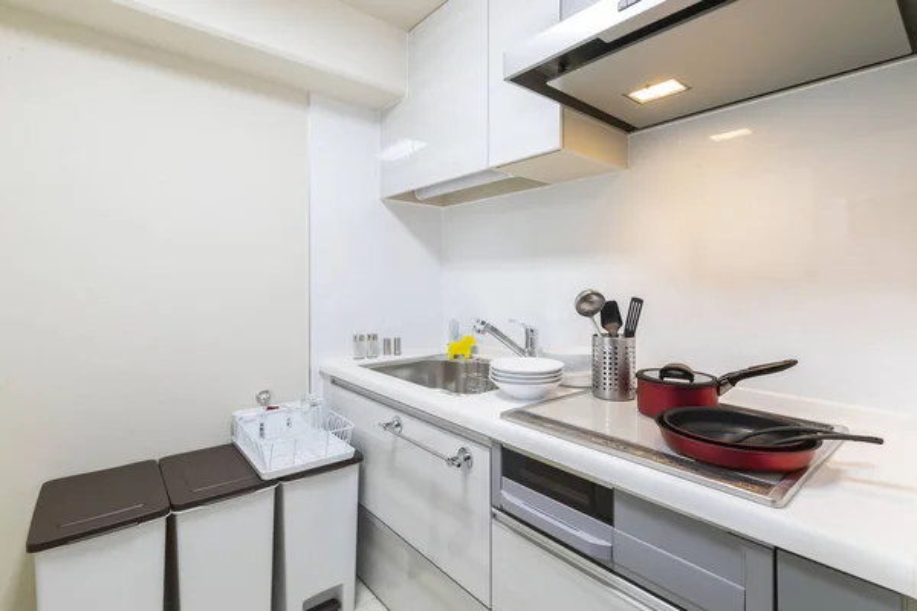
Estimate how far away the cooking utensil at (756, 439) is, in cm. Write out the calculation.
Endpoints: (685, 406), (878, 444)
Real size ≈ 32.9 cm
Size in pixels = √((878 − 685)² + (444 − 406)²) = 197 px
Focal length ≈ 430 px
Distance from the camera = focal length × real size ÷ size in pixels = 430 × 32.9 ÷ 197 = 71.8 cm
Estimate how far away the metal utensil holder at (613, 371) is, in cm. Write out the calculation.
Endpoints: (613, 335), (613, 401)
Real size ≈ 18.2 cm
Size in pixels = 401 − 335 = 66 px
Distance from the camera = focal length × real size ÷ size in pixels = 430 × 18.2 ÷ 66 = 118.6 cm
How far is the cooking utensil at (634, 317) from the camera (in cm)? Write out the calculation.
Endpoints: (638, 297), (627, 337)
Real size ≈ 11.5 cm
Size in pixels = √((638 − 627)² + (337 − 297)²) = 41 px
Distance from the camera = focal length × real size ÷ size in pixels = 430 × 11.5 ÷ 41 = 120.6 cm
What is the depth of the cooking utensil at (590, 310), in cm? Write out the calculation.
Endpoints: (596, 290), (596, 333)
Real size ≈ 12.4 cm
Size in pixels = 333 − 290 = 43 px
Distance from the camera = focal length × real size ÷ size in pixels = 430 × 12.4 ÷ 43 = 124.0 cm
